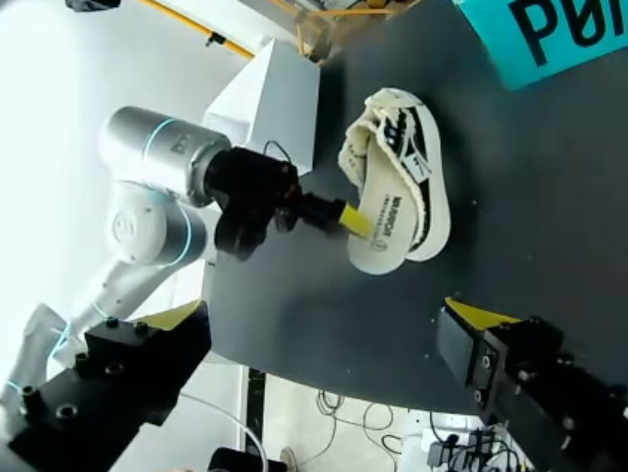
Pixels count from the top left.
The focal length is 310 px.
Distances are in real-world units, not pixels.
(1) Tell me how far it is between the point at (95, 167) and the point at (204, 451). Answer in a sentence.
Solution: The distance separating the point at (95, 167) and the point at (204, 451) is roughly 67.7 inches.
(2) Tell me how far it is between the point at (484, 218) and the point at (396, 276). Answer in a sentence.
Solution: The distance separating the point at (484, 218) and the point at (396, 276) is roughly 5.3 inches.
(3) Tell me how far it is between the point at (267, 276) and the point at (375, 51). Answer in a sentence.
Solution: The distance separating the point at (267, 276) and the point at (375, 51) is roughly 19.7 inches.
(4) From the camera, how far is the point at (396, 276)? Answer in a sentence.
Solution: From the viewpoint of this photo, the point at (396, 276) is 15.4 inches away.
